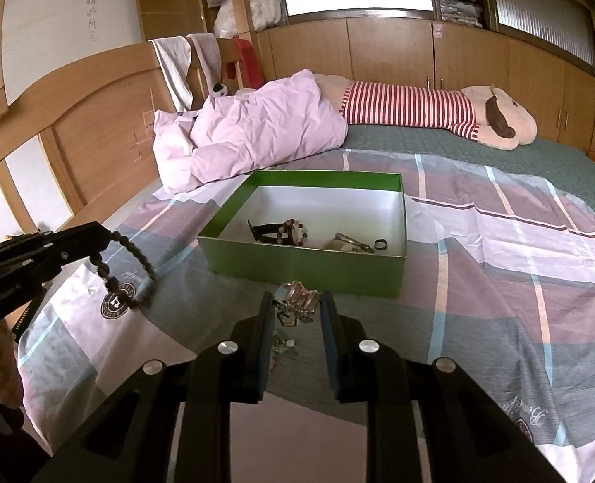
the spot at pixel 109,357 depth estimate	26.2 centimeters.
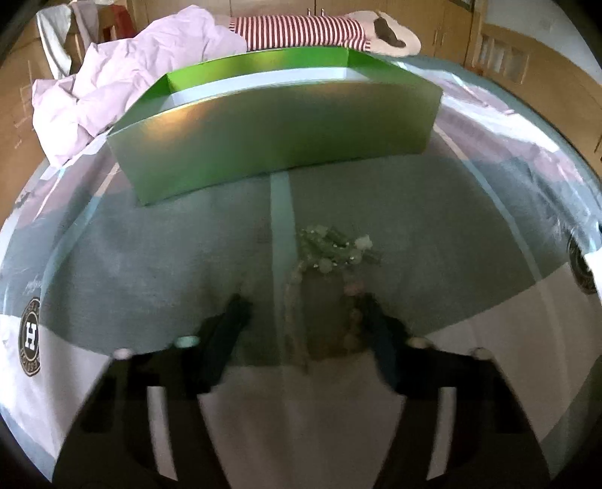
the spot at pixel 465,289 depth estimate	11.7 centimeters.
